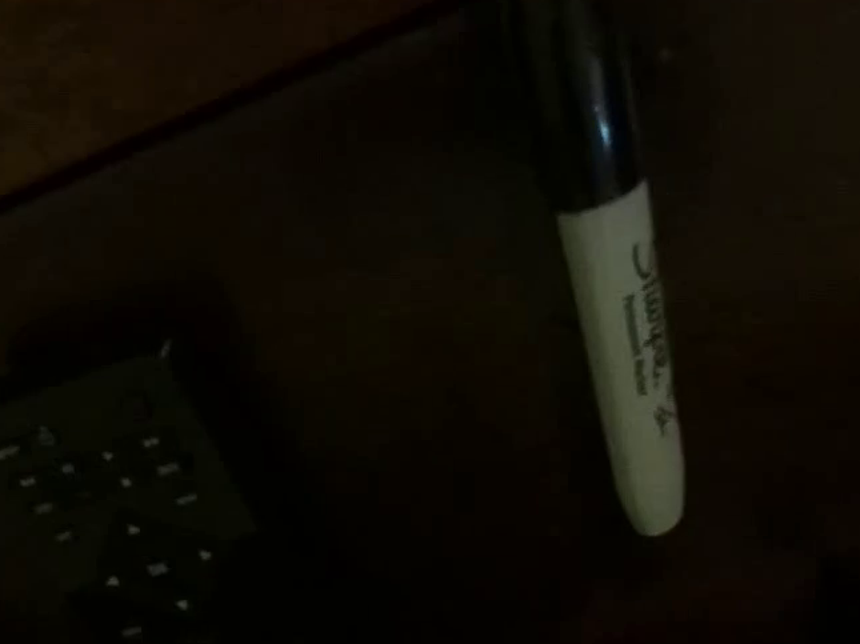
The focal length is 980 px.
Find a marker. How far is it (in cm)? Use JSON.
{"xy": [572, 63], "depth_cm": 17.1}
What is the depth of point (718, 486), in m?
0.24
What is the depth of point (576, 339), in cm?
22.0
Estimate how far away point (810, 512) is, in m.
0.24
